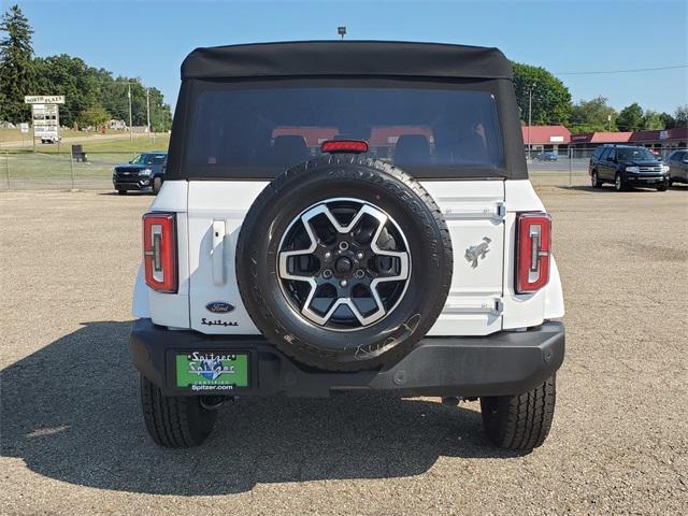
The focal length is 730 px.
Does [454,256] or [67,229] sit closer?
[454,256]

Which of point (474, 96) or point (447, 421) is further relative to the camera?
point (447, 421)

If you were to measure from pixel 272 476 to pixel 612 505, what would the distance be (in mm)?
1615

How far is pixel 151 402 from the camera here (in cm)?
382

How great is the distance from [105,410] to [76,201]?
2046 cm

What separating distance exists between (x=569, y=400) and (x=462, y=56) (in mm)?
2489

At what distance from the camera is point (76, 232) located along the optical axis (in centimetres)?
1448

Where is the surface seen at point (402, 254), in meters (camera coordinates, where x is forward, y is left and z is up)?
(3.11, -0.25, 0.02)

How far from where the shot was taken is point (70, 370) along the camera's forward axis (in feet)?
18.1

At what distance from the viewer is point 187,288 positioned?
11.2 ft

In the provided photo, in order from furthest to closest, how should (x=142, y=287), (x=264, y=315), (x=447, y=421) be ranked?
(x=447, y=421)
(x=142, y=287)
(x=264, y=315)

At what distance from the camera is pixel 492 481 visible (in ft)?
11.8

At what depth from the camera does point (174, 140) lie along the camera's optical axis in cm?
355

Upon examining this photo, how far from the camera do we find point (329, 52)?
352 centimetres

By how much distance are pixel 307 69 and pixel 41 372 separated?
334 centimetres

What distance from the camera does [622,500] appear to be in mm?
3377

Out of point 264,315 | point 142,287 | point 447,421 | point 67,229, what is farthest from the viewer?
point 67,229

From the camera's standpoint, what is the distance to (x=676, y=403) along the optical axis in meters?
4.72

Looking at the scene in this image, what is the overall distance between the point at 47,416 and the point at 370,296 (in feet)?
8.33

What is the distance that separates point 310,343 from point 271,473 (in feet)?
3.27

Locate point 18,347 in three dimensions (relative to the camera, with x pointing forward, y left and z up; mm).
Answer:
(6156, 2741, -757)

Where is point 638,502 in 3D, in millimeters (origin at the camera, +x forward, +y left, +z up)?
(3352, -1349, -1122)

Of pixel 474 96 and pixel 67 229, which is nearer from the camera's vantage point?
pixel 474 96
